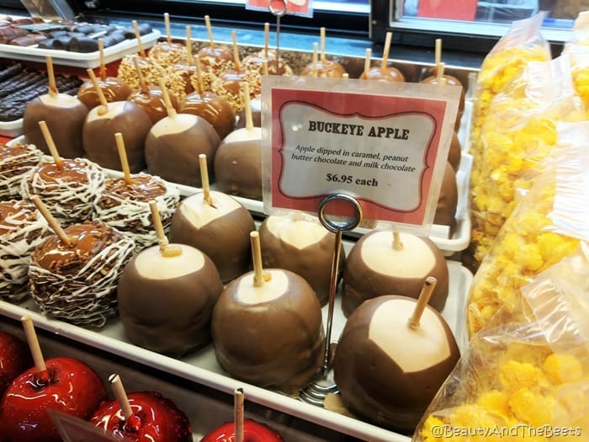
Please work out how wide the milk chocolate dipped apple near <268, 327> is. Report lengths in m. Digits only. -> 0.083
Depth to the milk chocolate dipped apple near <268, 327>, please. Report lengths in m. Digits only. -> 0.535
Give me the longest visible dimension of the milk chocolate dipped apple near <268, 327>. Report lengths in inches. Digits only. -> 4.8
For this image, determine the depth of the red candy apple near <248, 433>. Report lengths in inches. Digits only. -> 19.7
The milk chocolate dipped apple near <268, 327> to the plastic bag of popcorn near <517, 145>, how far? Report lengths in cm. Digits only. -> 26.5
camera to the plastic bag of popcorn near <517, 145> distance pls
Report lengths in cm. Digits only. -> 61.9
